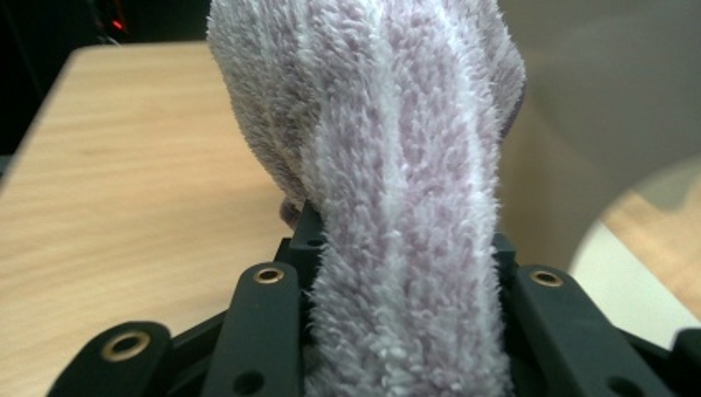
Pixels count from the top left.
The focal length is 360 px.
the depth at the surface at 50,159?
Approximately 233 mm.

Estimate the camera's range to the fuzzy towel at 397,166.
About 71 mm.

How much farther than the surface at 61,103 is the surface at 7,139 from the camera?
It's 746 mm farther away.

